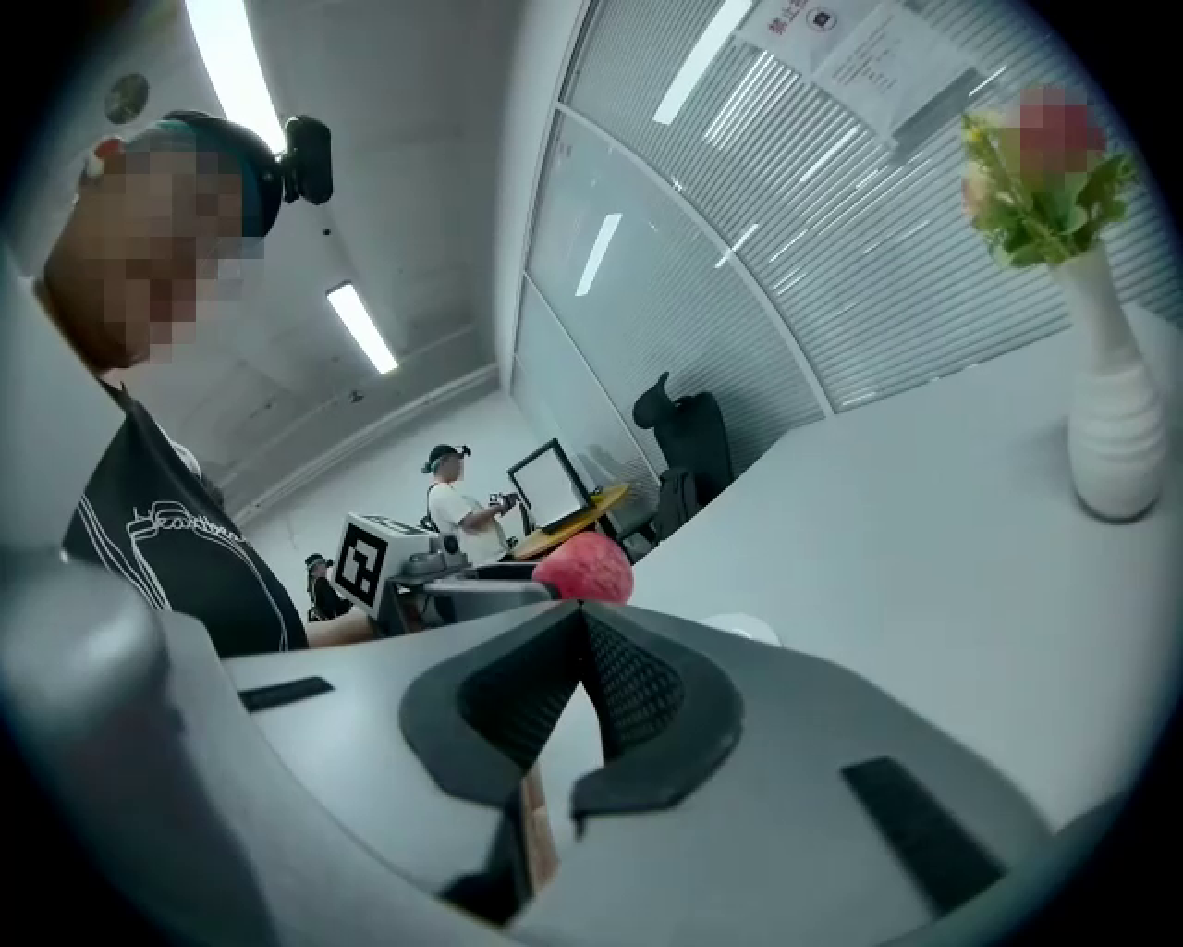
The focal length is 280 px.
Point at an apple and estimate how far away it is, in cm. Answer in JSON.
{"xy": [586, 572], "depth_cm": 17.2}
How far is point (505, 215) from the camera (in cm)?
150.7
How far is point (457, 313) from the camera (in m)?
3.291
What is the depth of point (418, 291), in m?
2.628
